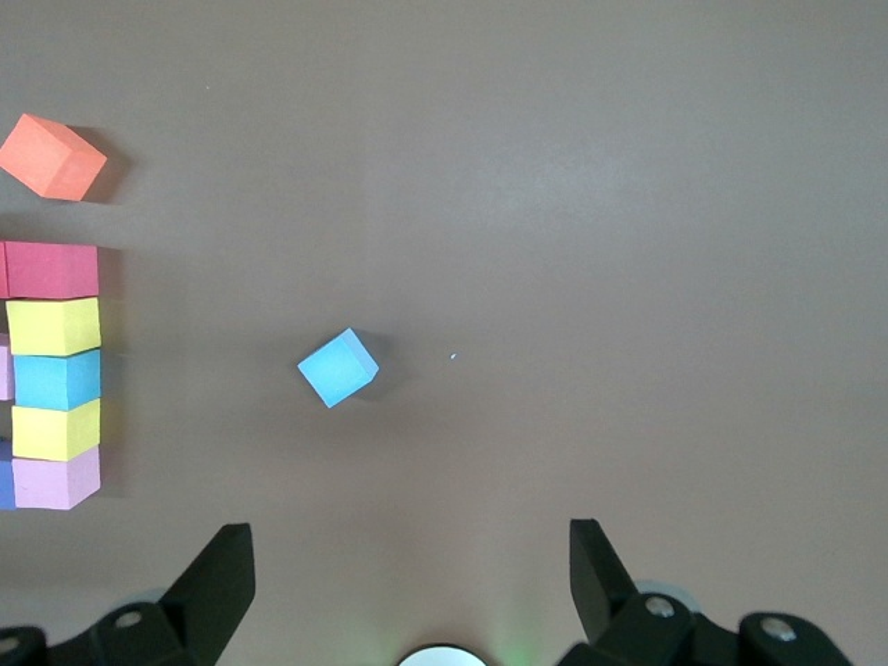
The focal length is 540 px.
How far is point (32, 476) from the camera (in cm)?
61.3
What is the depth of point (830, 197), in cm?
60.6
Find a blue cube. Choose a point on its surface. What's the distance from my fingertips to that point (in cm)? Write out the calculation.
Where the fingertips would meet: pixel (411, 530), depth ≈ 16.4 cm
Blue cube: pixel (337, 368), depth ≈ 58.8 cm
Forward = object depth - fingertip depth = 58.8 - 16.4 = 42.4 cm
Right of the fingertips ≈ -10.9 cm
Down from the fingertips ≈ -2.3 cm
Straight-line distance = √(forward² + right² + down²) = √(42.4² + (-10.9)² + (-2.3)²) = 43.8 cm
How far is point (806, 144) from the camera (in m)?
0.597
